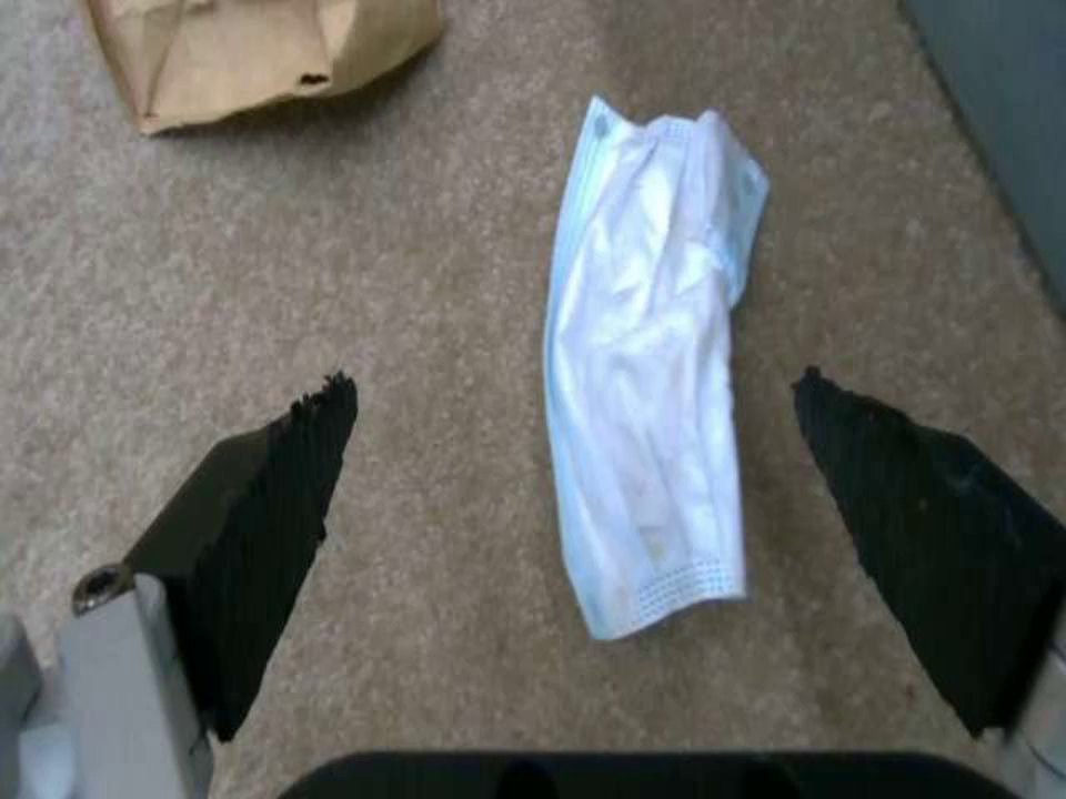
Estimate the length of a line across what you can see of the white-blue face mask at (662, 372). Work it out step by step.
True span ≈ 6.3 cm
Edge pixels: (543, 365), (730, 376)
Span in pixels = √((730 − 543)² + (376 − 365)²) = 187 px
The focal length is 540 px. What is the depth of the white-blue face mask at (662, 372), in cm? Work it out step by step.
Distance = focal length × true span / span in pixels = 540 × 6.3 / 187 = 18.2 cm
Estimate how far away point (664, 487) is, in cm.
16.8
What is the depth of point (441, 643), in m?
0.181
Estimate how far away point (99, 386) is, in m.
0.217
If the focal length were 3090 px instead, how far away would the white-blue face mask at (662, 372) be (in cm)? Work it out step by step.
Distance = focal length × true span / span in pixels = 3090 × 6.3 / 187 = 104.1 cm
